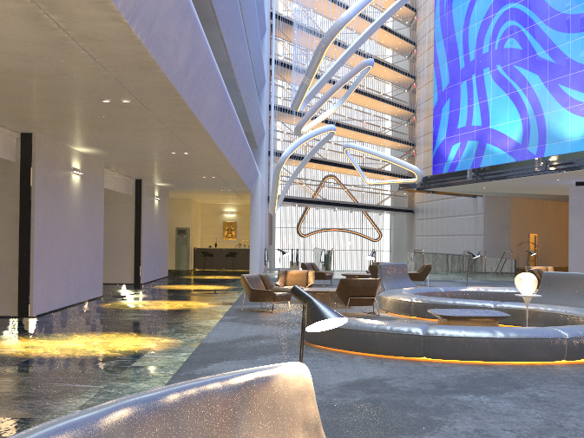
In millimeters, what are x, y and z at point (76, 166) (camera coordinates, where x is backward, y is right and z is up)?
(-17214, -4792, 1157)

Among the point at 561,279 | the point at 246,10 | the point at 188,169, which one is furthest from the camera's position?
the point at 246,10

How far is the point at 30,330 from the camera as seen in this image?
12403 millimetres

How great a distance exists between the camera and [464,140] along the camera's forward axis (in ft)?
122

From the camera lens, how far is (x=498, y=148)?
34450 mm

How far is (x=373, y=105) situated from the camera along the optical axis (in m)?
56.2

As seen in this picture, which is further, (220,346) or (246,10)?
(246,10)

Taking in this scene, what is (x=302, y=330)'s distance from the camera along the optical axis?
3.26 metres

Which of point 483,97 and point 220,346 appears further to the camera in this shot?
point 483,97

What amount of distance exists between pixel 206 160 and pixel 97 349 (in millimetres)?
9557

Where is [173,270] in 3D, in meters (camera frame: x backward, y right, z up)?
(-36.95, -5.70, -2.46)

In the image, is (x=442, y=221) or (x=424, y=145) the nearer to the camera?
(x=442, y=221)

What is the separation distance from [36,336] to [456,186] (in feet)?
95.0

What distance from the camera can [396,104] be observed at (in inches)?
2238

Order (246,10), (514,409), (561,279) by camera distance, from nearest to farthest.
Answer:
(514,409), (561,279), (246,10)

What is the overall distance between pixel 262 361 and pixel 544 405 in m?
3.60

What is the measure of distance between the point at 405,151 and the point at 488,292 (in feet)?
148

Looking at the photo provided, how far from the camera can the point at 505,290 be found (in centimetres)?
1814

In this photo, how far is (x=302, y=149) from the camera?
45998mm

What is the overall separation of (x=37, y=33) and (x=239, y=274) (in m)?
26.1

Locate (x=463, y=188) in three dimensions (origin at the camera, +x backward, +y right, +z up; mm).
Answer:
(-38488, 8614, 1518)

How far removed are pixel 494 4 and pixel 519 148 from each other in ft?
23.3

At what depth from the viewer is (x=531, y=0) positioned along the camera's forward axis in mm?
32349
